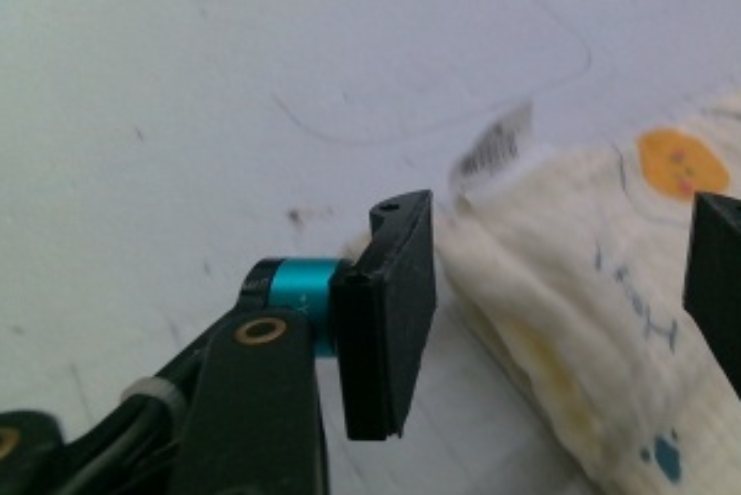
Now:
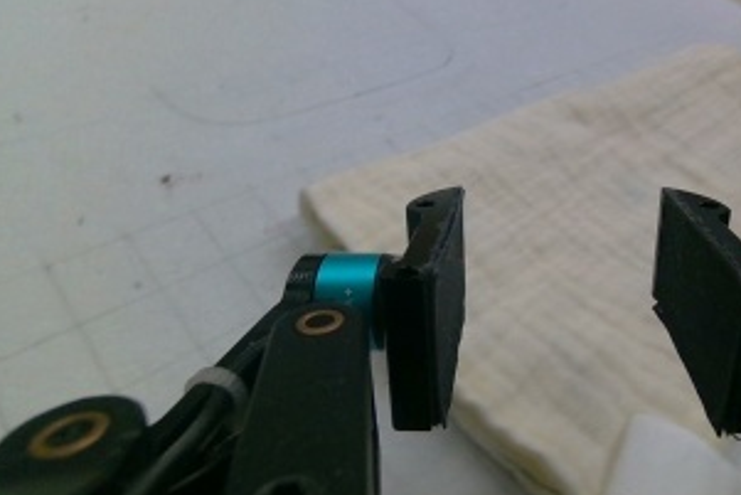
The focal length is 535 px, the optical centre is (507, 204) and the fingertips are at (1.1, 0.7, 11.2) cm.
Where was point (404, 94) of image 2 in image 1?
[544, 107]
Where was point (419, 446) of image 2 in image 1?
out of view
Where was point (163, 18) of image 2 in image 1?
[281, 11]
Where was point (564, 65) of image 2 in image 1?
[713, 70]
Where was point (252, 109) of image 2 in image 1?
[381, 125]
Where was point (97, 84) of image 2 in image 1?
[217, 93]
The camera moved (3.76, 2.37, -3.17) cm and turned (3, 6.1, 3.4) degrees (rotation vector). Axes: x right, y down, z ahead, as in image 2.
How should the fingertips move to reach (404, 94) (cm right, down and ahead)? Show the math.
Same point in image 1: (544, 107)
Lens distortion: small
Corrected for the turn = (544, 107) rotated by (-3, -6.1, -3.4) degrees = (482, 135)
Shift in x = 482 - 404 = 78 px
Pixels from centre = 482 - 507 = -25 px
Depth = (focal length * move right - pixels from centre * move ahead) / shift = (535 * 3.76 - (-25) * (-3.17)) / 78 = (2011.6 - 79.25) / 78 = 1932.35 / 78 = 24.8 cm
Right of the camera = (x - centre x) * depth / focal length = (404 - 507) * 24.8 / 535 = -4.8 cm
Down from the camera = (y - centre y) * depth / focal length = (94 - 204) * 24.8 / 535 = -5.1 cm
Offset = (right, down, depth) - fingertips = (-4.8, -5.1, 24.8) - (1.1, 0.7, 11.2) = (-5.9, -5.8, 13.6) cm
Would closing now pinch that exact spot? no
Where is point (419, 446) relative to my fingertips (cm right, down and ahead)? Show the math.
Same point in image 1: out of view, so can't triangulate
Depth ~ 13.9 cm
Right of the camera = (x - centre x) * depth / focal length = (419 - 507) * 13.9 / 535 = -2.3 cm
Down from the camera = (y - centre y) * depth / focal length = (446 - 204) * 13.9 / 535 = 6.3 cm
Offset = (right, down, depth) - fingertips = (-2.3, 6.3, 13.9) - (1.1, 0.7, 11.2) = (-3.4, 5.6, 2.7) cm
Would closing now pinch that exact spot? no
